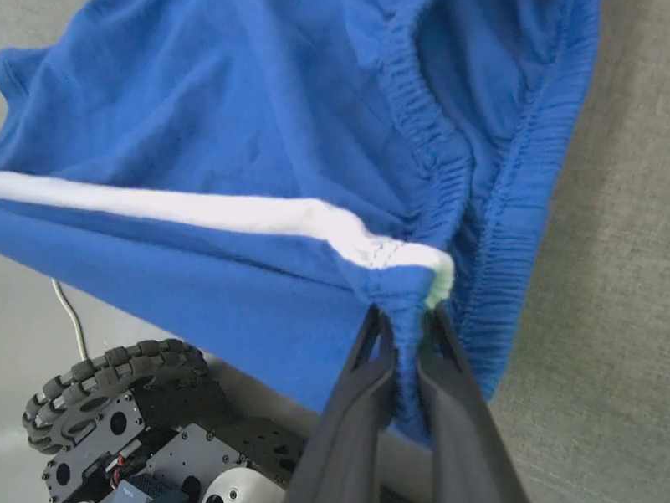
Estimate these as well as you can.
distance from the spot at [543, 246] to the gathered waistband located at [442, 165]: 43 mm
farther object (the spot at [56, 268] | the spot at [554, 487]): The spot at [56, 268]
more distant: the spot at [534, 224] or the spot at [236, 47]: The spot at [236, 47]
